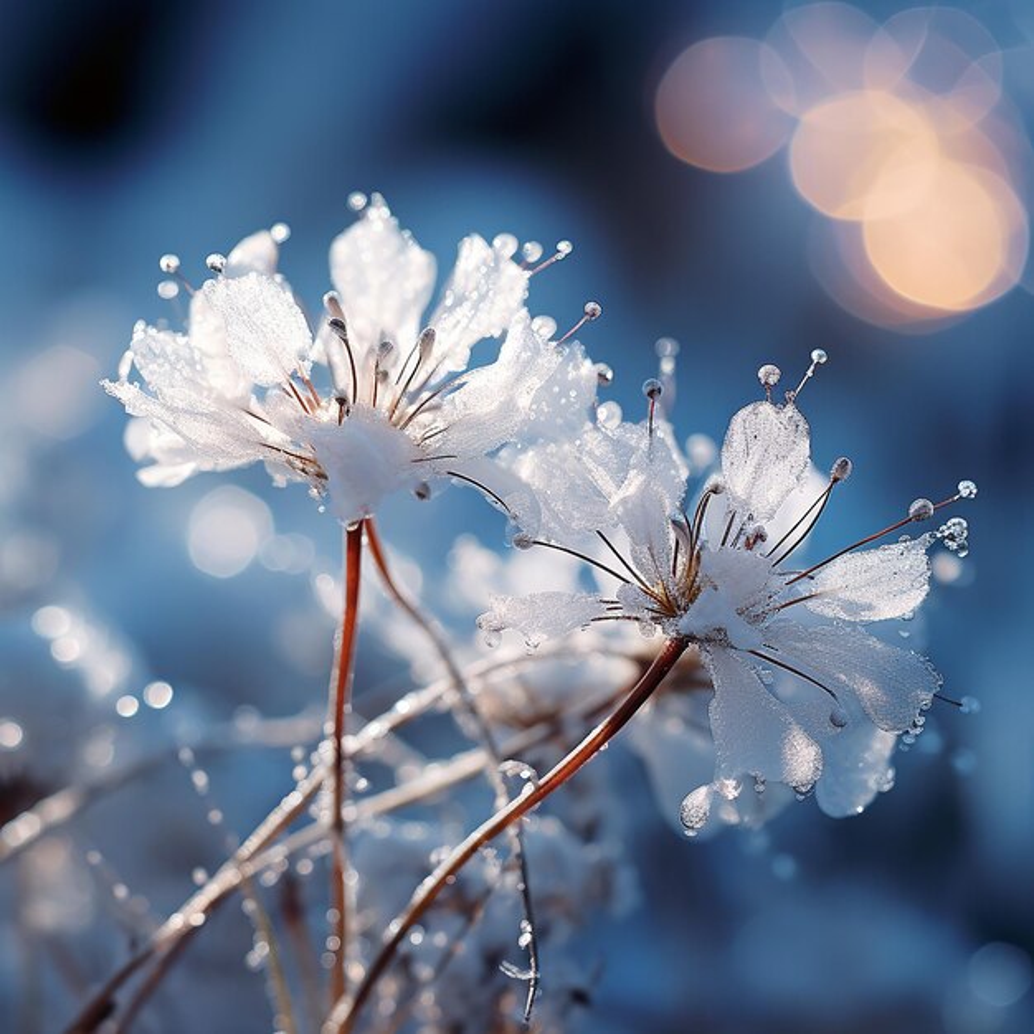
Edge to edge, the frost-covered twig near <481, 737> spans 0.001m.
From the camera's viewpoint, the closer of the red flower stem near <493, 828> and the frost-covered twig near <481, 737> is the red flower stem.
The straight-line distance between the flower petal near <859, 669> and the frost-covered twig near <481, 737> is 0.033m.
